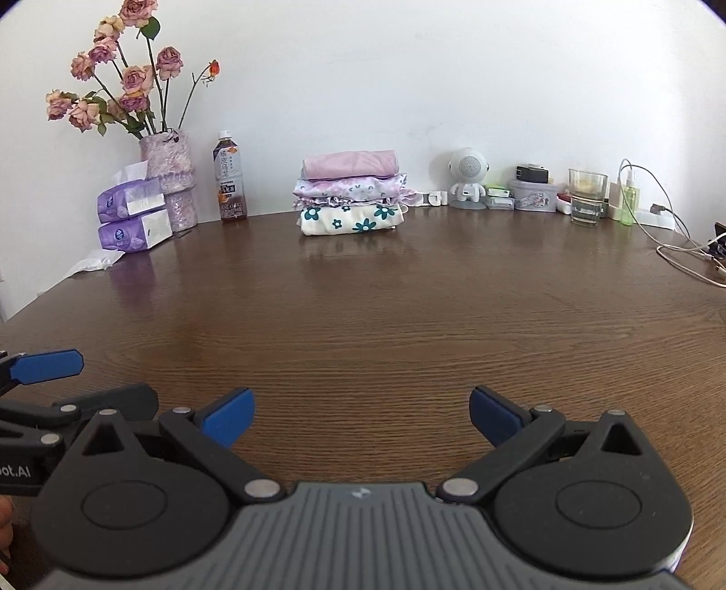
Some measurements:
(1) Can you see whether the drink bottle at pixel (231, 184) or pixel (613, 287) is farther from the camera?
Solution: drink bottle at pixel (231, 184)
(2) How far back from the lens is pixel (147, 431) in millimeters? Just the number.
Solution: 73
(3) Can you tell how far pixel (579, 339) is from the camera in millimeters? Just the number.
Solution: 226
